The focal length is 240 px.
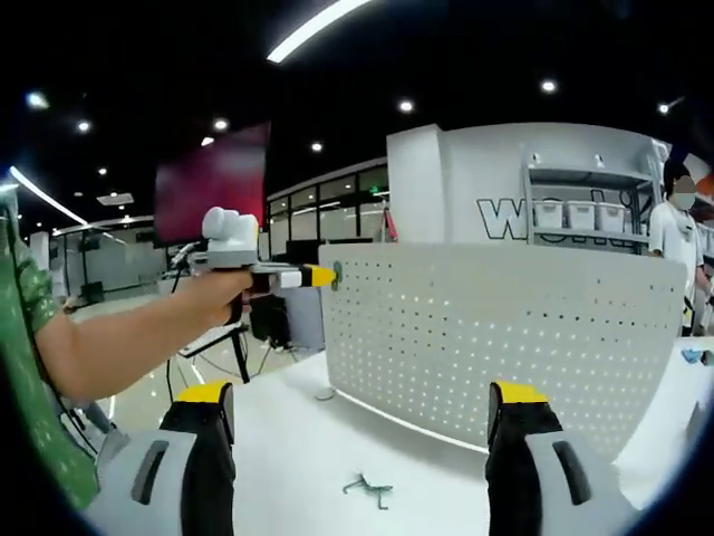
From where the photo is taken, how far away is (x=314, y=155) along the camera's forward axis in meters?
4.12

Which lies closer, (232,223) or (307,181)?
(232,223)

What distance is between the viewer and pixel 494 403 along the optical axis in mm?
80

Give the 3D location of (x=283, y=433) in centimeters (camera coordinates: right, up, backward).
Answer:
(-16.1, -32.9, -39.3)

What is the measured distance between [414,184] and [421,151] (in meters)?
0.43

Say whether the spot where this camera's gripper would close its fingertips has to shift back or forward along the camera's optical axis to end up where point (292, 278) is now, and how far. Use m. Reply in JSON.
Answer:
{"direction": "forward", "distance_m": 0.166}

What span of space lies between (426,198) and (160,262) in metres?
5.71

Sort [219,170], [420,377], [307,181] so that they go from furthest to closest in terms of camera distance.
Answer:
[307,181] → [219,170] → [420,377]

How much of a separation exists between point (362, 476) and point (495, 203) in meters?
2.74

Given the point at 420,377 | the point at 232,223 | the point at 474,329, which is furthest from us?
the point at 420,377

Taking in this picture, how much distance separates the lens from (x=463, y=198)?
8.212 ft

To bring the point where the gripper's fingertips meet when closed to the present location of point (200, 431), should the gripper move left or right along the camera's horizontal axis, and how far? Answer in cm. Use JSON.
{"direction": "left", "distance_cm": 6.9}

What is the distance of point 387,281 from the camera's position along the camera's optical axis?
409 millimetres

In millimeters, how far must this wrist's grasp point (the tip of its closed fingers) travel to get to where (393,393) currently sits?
359

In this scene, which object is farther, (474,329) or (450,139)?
(450,139)

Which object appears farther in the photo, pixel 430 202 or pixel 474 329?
pixel 430 202

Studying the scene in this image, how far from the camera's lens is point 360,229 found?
408.1 centimetres

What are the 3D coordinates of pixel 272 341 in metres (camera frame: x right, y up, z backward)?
(-1.027, -0.752, -2.530)

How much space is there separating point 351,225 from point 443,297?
156.62 inches

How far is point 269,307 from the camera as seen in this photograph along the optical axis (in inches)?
99.67

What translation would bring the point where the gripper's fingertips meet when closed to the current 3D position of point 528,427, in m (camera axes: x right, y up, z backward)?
(0.043, 0.006, 0.077)

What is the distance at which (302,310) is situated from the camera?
2.45 meters

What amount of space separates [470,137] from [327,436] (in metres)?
3.09

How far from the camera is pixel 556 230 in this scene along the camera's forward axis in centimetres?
147.4

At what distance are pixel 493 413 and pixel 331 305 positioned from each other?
457 mm

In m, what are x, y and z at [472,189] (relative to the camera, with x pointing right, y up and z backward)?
(1.302, 1.020, -2.411)

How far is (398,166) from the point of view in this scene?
8.838 ft
